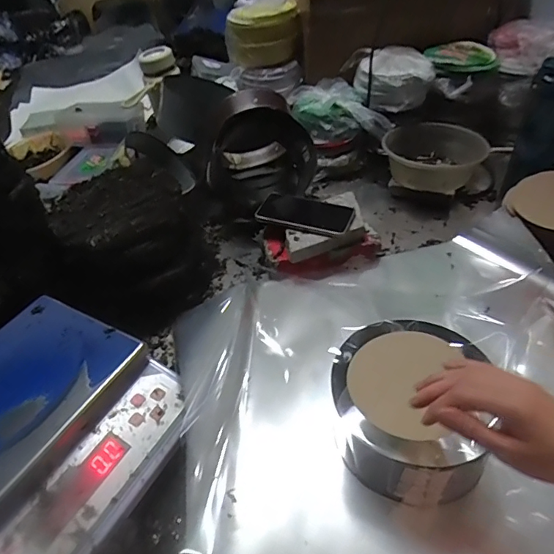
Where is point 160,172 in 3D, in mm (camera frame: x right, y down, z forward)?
(-194, -174, 774)

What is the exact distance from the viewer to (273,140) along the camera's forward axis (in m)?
1.00

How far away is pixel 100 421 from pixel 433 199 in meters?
0.71

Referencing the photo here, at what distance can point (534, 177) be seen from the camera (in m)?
0.77

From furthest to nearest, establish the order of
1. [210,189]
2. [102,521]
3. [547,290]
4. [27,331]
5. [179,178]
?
1. [179,178]
2. [210,189]
3. [547,290]
4. [27,331]
5. [102,521]

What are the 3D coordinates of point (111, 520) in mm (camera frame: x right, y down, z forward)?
(-178, 263, 500)

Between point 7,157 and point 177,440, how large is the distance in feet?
1.59

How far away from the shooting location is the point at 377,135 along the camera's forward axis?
97.0cm

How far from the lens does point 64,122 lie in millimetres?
1102

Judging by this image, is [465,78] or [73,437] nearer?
[73,437]

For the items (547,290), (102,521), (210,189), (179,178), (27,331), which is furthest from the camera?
(179,178)

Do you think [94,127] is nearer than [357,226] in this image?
No

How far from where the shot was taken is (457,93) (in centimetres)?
95.0

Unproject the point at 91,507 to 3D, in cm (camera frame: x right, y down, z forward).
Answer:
(-20.2, 25.2, 50.6)

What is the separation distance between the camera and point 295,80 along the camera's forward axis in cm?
104.7

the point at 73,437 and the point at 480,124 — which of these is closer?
the point at 73,437

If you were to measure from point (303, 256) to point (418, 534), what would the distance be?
0.42 meters

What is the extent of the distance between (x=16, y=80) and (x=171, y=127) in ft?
3.27

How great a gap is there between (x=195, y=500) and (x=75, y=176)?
77.0cm

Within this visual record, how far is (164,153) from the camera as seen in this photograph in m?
1.02

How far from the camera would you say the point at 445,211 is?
909 mm

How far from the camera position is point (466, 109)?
3.309 ft

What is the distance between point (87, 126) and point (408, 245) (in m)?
0.78
